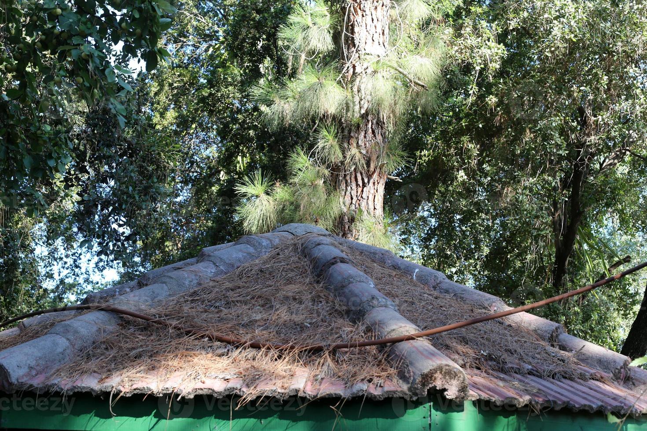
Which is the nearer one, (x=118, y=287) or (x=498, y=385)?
(x=498, y=385)

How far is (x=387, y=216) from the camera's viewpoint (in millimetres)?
8672

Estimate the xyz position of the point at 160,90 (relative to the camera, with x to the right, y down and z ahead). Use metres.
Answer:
(-3.74, -2.87, 13.20)

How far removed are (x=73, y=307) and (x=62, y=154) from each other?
2.01m

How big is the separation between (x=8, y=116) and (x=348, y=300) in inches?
123

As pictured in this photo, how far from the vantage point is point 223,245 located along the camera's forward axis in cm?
514

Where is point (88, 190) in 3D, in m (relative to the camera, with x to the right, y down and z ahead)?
(-3.18, -0.34, 7.80)

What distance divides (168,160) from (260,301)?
6043 mm

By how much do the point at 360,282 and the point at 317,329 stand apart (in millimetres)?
610

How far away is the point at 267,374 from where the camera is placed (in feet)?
8.32

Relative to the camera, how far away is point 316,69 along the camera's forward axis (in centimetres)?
868

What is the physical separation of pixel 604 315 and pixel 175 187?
9.21m

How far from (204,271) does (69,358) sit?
1439 mm

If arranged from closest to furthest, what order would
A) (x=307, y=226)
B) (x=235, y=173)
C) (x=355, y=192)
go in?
(x=307, y=226) → (x=355, y=192) → (x=235, y=173)

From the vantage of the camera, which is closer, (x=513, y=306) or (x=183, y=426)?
(x=183, y=426)

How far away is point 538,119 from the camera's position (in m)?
10.0

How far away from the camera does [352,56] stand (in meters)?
8.66

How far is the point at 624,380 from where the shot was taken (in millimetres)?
3100

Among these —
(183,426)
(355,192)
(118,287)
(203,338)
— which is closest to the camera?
(183,426)

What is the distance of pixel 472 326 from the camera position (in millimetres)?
3342

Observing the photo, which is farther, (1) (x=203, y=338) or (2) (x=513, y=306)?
(2) (x=513, y=306)

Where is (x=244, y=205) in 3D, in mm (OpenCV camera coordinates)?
(-1147, -149, 8312)

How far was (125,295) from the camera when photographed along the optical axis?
348 centimetres
